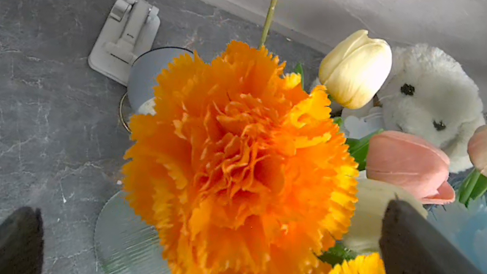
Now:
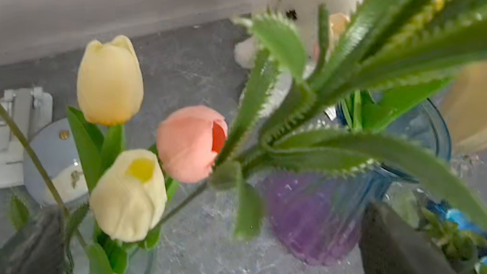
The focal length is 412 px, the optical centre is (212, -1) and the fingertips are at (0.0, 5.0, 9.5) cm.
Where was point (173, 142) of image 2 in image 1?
[400, 158]
